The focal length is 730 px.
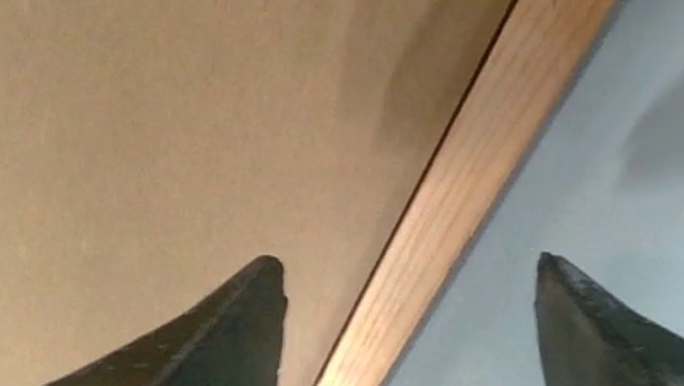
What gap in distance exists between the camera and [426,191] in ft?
0.539

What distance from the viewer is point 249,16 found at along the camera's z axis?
0.163 meters

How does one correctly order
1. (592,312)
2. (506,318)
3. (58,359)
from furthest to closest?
(58,359) > (506,318) > (592,312)

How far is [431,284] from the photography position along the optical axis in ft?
0.568

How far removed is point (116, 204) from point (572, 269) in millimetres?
130

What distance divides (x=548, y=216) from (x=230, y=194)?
0.080m

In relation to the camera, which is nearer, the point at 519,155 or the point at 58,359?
the point at 519,155

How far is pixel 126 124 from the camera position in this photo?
19.2 cm

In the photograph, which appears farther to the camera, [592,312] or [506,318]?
[506,318]

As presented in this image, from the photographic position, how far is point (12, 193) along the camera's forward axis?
22.3 centimetres

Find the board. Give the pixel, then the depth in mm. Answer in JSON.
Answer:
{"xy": [26, 82], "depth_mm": 201}

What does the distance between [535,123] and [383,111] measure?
0.033 metres

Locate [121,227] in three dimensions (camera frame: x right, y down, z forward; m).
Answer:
(-0.061, 0.009, 0.210)

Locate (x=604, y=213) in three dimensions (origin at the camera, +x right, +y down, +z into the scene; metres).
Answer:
(0.057, 0.004, 0.154)

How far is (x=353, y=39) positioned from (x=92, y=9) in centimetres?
6.7

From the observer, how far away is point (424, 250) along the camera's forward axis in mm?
170

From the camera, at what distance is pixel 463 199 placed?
0.161m

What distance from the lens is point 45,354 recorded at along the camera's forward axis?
0.851 ft
